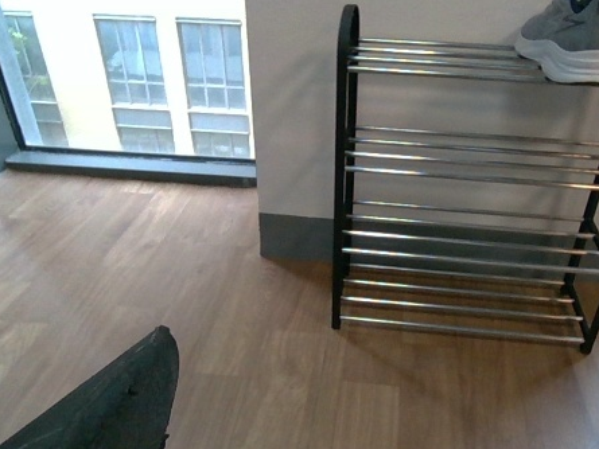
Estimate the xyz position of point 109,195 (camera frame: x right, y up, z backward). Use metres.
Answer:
(-0.517, 0.079, -1.516)

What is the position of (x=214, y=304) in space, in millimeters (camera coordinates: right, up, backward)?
(-167, -160, -1086)

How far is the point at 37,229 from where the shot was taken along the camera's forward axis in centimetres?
137.9

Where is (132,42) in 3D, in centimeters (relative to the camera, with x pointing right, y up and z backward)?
(-48.2, 53.0, -160.5)

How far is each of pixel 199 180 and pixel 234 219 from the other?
26.6cm

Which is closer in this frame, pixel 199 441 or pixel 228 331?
pixel 199 441

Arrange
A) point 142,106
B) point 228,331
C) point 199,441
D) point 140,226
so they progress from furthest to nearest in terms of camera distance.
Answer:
point 142,106, point 140,226, point 228,331, point 199,441

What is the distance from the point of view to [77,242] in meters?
1.314

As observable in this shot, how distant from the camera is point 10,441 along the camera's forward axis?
7.3 cm

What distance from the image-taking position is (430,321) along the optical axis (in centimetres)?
100.7

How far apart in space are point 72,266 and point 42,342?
244 millimetres

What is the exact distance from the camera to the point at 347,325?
1008 millimetres

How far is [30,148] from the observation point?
5.915ft

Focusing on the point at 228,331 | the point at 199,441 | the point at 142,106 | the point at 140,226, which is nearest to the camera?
the point at 199,441

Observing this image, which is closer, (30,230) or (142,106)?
(30,230)

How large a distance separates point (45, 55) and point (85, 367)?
3.607ft

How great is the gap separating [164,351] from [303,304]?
986 mm

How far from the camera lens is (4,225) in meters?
1.399

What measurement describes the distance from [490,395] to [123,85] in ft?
4.492

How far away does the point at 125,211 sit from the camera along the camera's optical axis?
4.711 feet

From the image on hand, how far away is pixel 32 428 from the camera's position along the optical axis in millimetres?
75

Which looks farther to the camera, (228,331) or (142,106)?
(142,106)

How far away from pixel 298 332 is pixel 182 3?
1028 mm
